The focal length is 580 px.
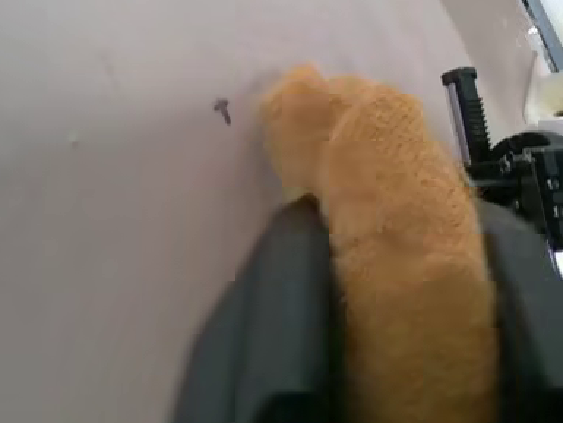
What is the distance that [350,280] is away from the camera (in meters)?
0.068

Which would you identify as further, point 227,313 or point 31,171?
point 31,171

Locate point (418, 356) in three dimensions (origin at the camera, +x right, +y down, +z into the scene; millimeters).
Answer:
(15, 15, 62)

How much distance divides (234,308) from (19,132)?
0.266ft

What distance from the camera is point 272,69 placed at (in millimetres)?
199

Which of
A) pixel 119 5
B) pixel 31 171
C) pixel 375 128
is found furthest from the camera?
pixel 119 5

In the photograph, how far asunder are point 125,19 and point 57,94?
34 millimetres

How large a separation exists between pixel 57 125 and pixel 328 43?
13.8cm

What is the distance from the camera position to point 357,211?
0.240 ft

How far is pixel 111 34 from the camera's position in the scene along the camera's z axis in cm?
15.0

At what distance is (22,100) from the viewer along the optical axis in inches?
4.94

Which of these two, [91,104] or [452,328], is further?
[91,104]

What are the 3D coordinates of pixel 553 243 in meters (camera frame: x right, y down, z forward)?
(0.103, 0.012, 0.214)

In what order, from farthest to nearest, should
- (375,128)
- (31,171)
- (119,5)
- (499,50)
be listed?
(499,50), (119,5), (31,171), (375,128)

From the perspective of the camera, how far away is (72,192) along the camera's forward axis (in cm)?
12.7

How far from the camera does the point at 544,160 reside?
217 millimetres

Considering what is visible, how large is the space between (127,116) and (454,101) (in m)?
0.152

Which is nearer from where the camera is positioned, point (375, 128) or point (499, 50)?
point (375, 128)

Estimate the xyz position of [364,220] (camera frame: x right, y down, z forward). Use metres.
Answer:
(0.010, 0.001, 0.072)

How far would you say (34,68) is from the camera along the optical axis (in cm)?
13.0

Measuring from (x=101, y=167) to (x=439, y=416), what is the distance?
9.8 cm

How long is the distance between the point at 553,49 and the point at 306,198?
0.404m

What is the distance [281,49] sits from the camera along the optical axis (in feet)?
0.681
